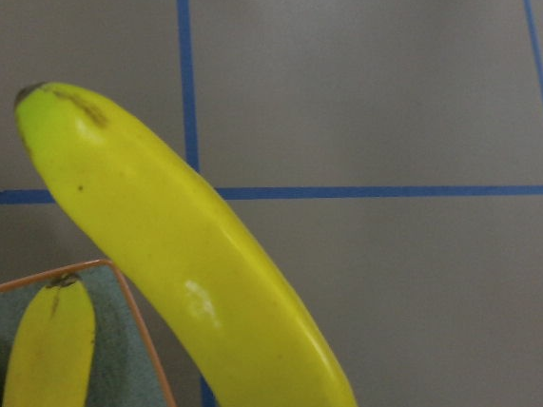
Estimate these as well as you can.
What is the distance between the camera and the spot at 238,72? 14.9 in or so.
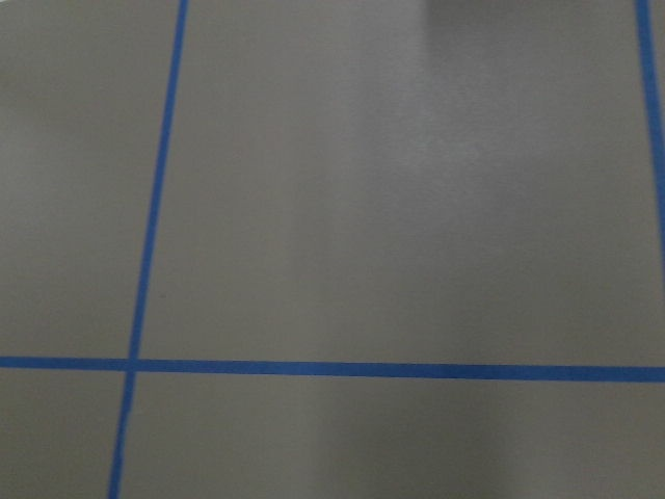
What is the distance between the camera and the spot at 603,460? 12.3 in or so.
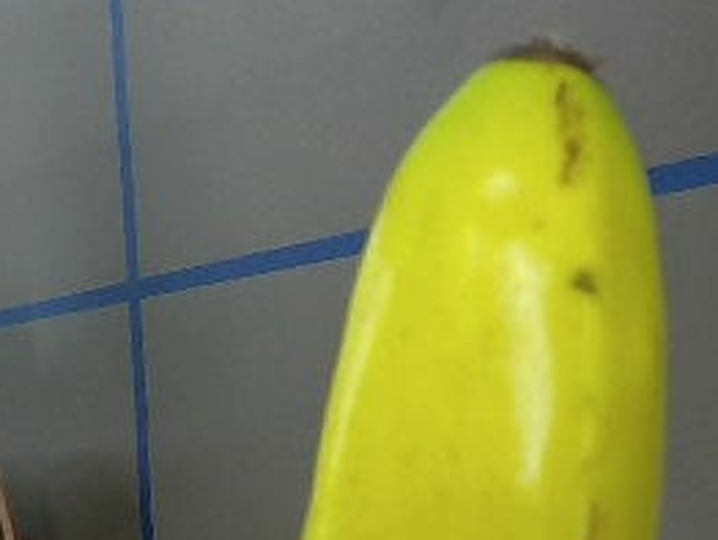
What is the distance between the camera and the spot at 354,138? 21.0 in or so.
